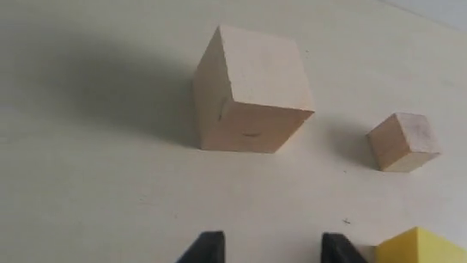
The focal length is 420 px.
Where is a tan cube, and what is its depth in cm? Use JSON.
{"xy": [251, 86], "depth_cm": 34.5}
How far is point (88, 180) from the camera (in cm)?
32.8
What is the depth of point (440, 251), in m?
0.379
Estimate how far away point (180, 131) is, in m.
0.388
